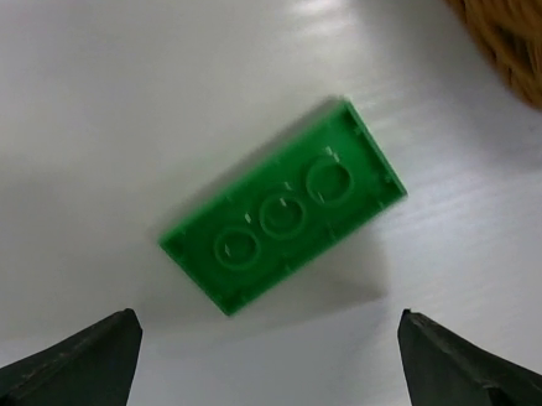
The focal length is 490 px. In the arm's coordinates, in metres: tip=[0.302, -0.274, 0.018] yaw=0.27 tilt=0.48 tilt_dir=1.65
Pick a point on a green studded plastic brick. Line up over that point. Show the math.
Green studded plastic brick: pixel (329, 180)
Going straight down, the gripper lands at: (265, 304)
Error right in the image ~ 0.019 m
Error up in the image ~ 0.042 m
Image right, in the arm's axes = (cos(yaw), sin(yaw)) = (cos(0.27), sin(0.27)) = (0.964, 0.267)
Image up, in the arm's axes = (-sin(yaw), cos(yaw)) = (-0.267, 0.964)
Move = error right * image right + error up * image up = 0.019 * (0.964, 0.267) + 0.042 * (-0.267, 0.964) = (0.007, 0.046) m
Goal = tip + move = (0.302, -0.274) + (0.007, 0.046) = (0.309, -0.228) m
Distance to move = sqrt(0.007**2 + 0.046**2) = 0.047 m
Lined up before moving (within 0.02 m)? 0.047 >= 0.02, so no
